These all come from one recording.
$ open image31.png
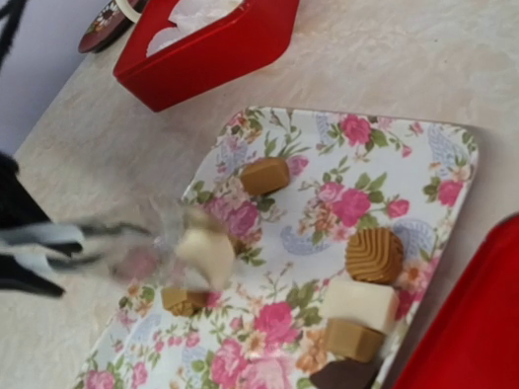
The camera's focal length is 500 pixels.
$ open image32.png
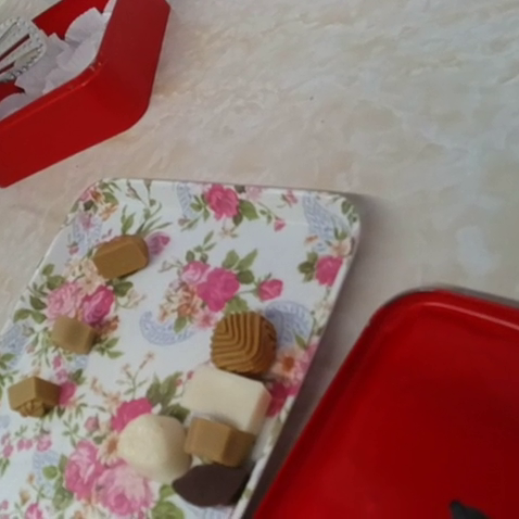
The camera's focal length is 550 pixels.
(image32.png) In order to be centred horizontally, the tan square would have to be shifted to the right.
